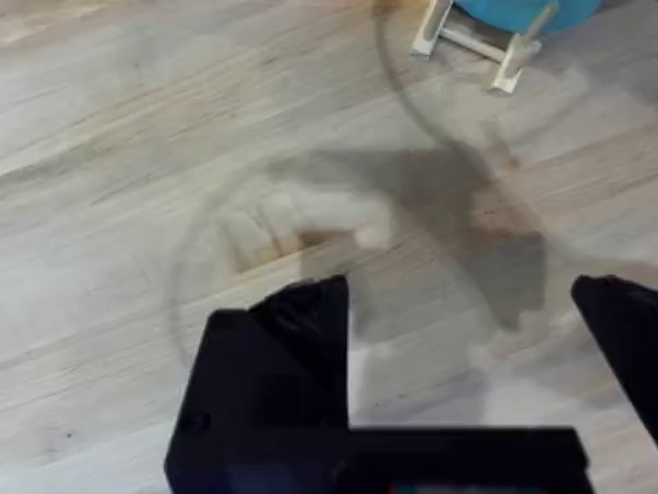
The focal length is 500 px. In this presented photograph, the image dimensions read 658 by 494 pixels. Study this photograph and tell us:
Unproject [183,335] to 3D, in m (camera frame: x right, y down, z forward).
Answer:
(-0.117, 0.071, 0.405)

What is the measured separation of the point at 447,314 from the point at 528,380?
85 mm

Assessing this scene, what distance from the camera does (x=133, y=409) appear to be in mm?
409

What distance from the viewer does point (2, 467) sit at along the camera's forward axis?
416 millimetres

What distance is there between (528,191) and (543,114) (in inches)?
2.38

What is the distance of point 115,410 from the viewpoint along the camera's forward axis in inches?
16.13

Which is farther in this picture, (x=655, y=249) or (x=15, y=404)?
(x=15, y=404)

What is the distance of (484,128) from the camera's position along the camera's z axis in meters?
0.387

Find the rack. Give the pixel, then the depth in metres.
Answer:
[477, 39], 0.383 metres

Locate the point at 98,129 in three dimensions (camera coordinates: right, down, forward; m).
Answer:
(-0.180, -0.092, 0.399)

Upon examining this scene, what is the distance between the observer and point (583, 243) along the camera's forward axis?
389mm

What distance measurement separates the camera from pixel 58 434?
0.413 metres

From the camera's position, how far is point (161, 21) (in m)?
0.392

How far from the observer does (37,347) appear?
0.409 metres

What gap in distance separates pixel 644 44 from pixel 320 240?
0.967ft

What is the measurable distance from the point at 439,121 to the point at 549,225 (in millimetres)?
120
